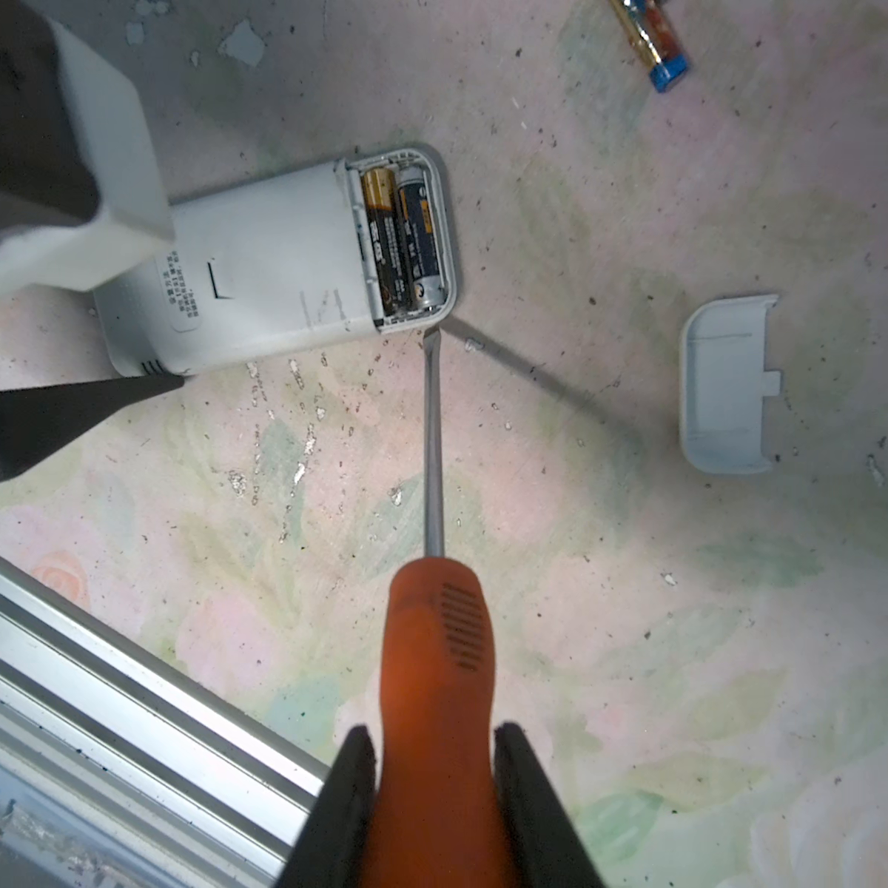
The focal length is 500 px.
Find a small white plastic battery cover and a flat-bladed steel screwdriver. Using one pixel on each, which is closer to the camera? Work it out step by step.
Small white plastic battery cover: pixel (724, 385), depth ~ 17.9 cm
Flat-bladed steel screwdriver: pixel (436, 638), depth ~ 8.8 cm
Comparison: 8.8 < 17.9
Answer: flat-bladed steel screwdriver
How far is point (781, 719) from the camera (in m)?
0.201
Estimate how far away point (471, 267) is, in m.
0.184
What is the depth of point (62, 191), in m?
0.076
